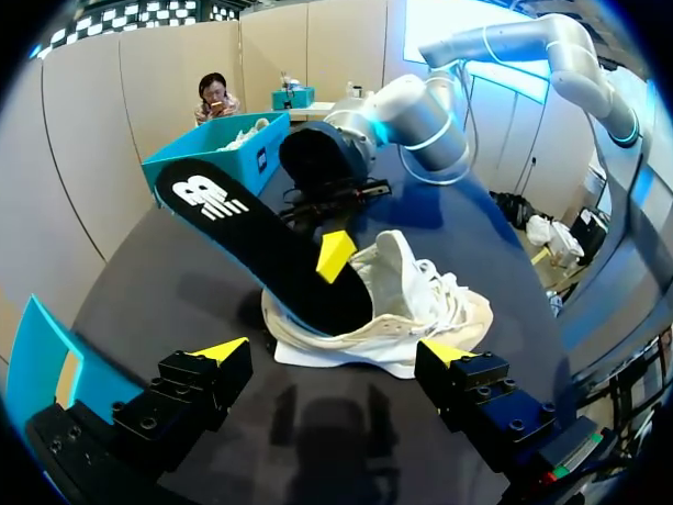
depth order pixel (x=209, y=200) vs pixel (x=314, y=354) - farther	pixel (x=314, y=354)
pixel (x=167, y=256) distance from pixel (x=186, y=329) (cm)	18.5
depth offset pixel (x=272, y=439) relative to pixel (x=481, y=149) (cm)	-157.4
